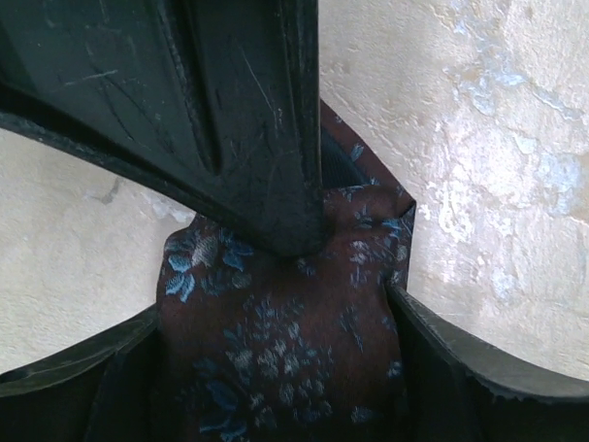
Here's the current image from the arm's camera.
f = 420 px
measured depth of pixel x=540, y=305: 15.4 cm.
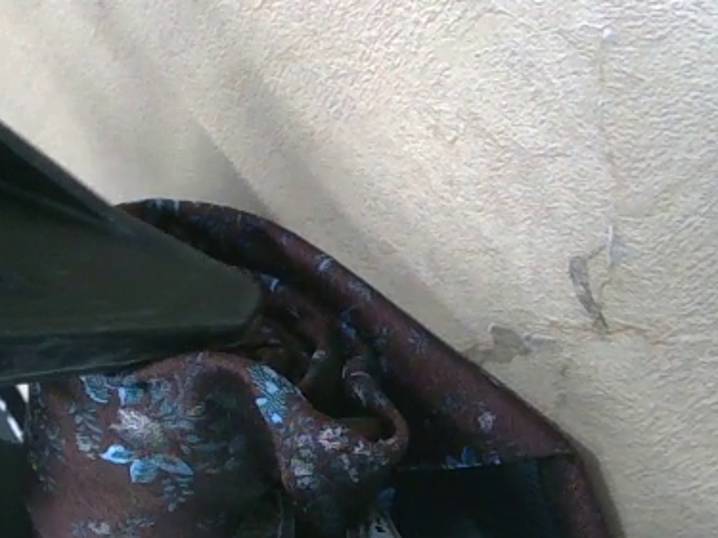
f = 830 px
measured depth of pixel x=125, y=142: 21.1 cm.
